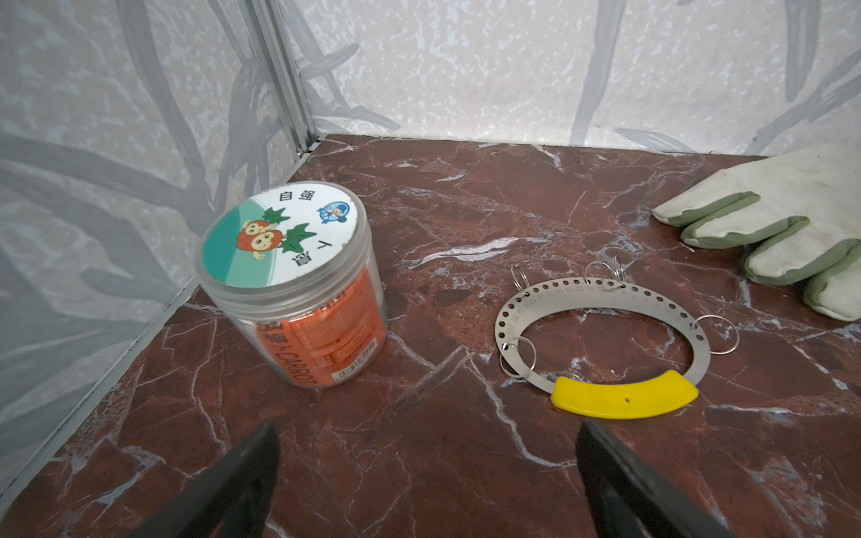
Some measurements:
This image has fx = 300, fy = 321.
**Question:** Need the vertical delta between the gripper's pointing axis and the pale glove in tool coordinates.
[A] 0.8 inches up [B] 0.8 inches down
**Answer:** [A]

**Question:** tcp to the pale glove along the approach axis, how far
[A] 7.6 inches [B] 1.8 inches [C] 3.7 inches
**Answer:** [A]

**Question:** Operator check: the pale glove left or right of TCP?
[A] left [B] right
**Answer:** [B]

